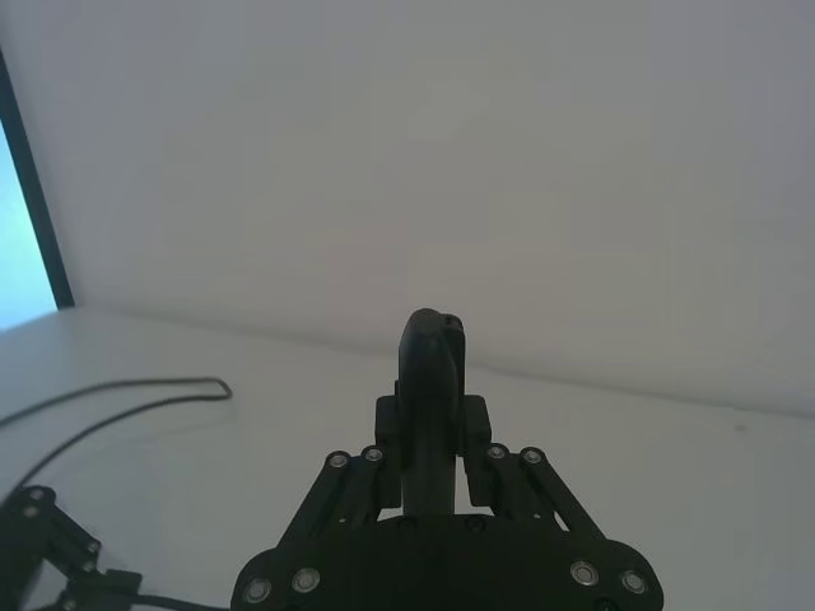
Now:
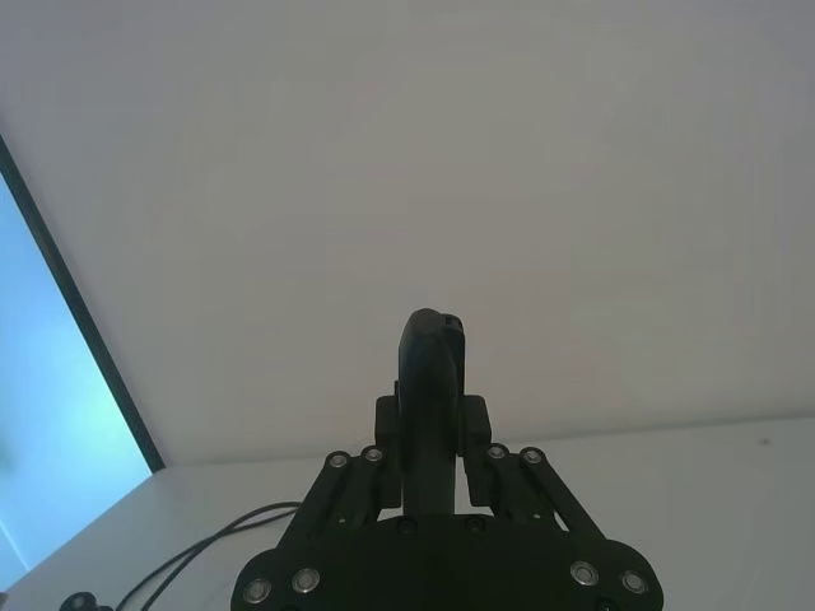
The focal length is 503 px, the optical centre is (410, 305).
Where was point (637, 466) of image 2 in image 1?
[611, 426]
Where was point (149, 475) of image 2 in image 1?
[53, 309]
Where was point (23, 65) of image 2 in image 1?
out of view
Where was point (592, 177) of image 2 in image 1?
[668, 99]
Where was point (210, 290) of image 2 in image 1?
[177, 115]
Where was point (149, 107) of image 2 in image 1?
out of view
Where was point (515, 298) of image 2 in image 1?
[531, 217]
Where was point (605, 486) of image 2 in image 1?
[576, 439]
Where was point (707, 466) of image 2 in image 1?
[684, 442]
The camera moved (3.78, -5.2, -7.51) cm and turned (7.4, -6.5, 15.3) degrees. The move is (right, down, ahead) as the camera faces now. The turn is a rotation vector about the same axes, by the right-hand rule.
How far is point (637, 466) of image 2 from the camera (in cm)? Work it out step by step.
Same point in image 1: (611, 426)
Lens distortion: small
With the camera's turn undone = (611, 426) rotated by (-7.4, 6.5, -15.3) degrees = (726, 434)
Shift in x = 726 - 637 = 89 px
Pixels from centre = 726 - 410 = 316 px
Depth = (focal length * move right - pixels from centre * move ahead) / shift = (503 * 3.78 - 316 * (-7.51)) / 89 = (1901.34 - (-2373.16)) / 89 = 4274.5 / 89 = 48.0 cm
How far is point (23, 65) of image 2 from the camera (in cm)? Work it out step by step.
Same point in image 1: out of view, so can't triangulate
Depth by eye: about 61.2 cm
